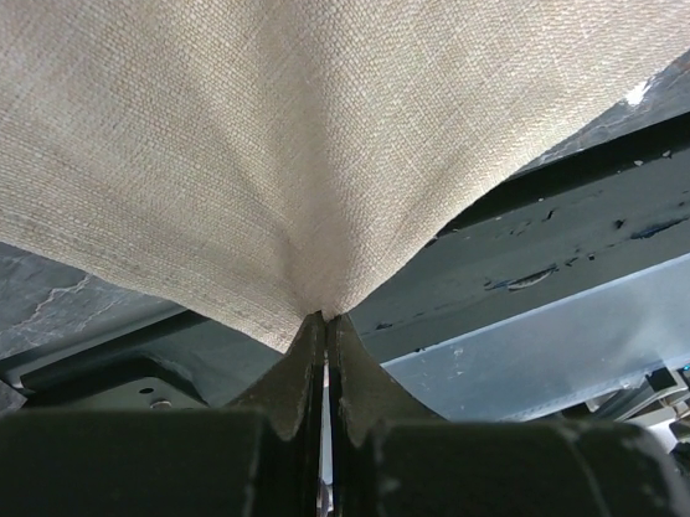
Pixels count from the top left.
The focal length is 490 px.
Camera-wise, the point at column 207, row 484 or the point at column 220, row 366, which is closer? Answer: the point at column 207, row 484
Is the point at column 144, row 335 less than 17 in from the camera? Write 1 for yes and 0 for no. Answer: 1
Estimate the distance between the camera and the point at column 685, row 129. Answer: approx. 7.5 in
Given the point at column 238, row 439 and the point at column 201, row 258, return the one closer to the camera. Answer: the point at column 238, row 439
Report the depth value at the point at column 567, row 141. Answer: approx. 6.8 in
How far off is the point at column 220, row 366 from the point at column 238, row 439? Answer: approx. 8.5 in
